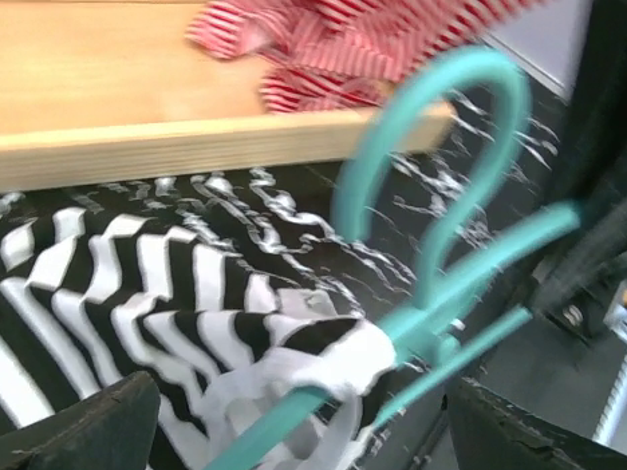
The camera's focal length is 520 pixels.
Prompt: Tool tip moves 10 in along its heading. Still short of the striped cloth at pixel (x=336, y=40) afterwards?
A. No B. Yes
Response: B

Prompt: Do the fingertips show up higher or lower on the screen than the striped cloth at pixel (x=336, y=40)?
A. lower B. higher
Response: A

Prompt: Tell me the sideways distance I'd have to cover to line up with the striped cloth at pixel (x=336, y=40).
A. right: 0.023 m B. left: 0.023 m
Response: A

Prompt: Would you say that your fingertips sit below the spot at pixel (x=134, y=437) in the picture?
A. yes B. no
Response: B

